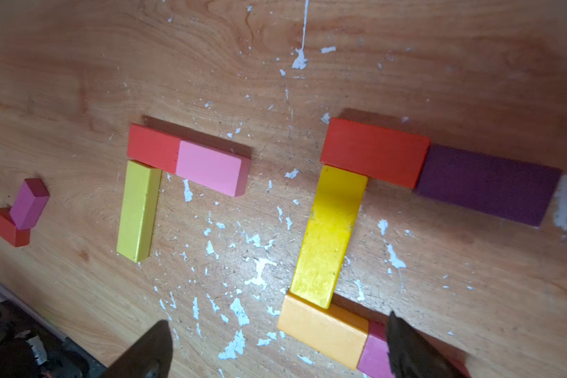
To grab the magenta block near (33, 195), do I steer left or right?
Answer:
left
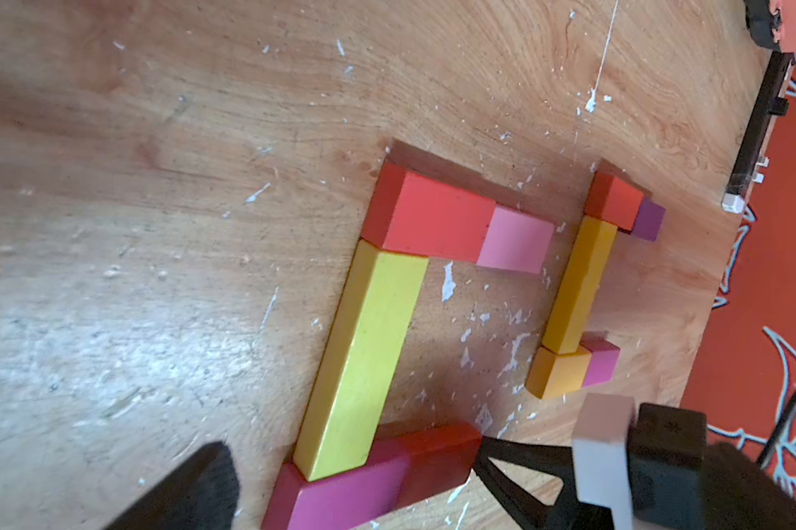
To grab the long yellow bar near (384, 279), do I steer left or right?
Answer:
left
